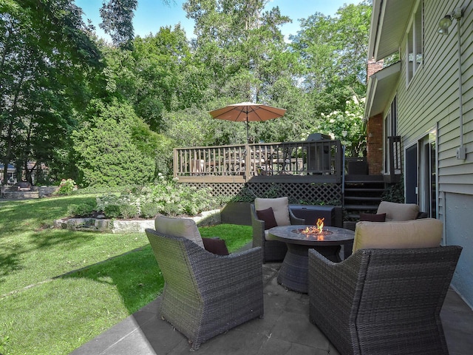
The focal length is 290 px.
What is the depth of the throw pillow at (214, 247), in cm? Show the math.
Endpoints: (202, 237), (229, 254)
True size ≈ 28.3 cm
Size in pixels = √((229 − 202)² + (254 − 237)²) = 32 px
Distance from the camera = focal length × true size ÷ size in pixels = 290 × 28.3 ÷ 32 = 256.5 cm
